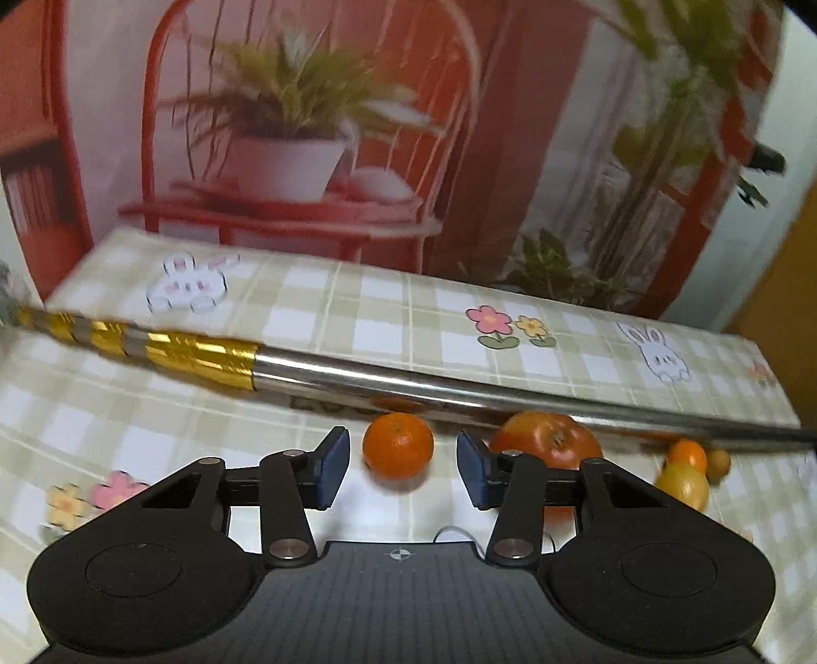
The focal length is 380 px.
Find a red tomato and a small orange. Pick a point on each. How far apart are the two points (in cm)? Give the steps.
Red tomato: pixel (546, 440), depth ≈ 17.2 cm
Small orange: pixel (399, 445), depth ≈ 18.5 cm
Offset in the image plane ≈ 7.1 cm
Depth offset = 18.5 - 17.2 = 1.3 cm
Distance = sqrt(offset in the image plane^2 + depth offset^2) = sqrt(7.1^2 + 1.3^2) = 7.2 cm
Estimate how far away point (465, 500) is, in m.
0.196
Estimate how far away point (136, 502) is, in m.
0.064
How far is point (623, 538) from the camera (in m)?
0.054
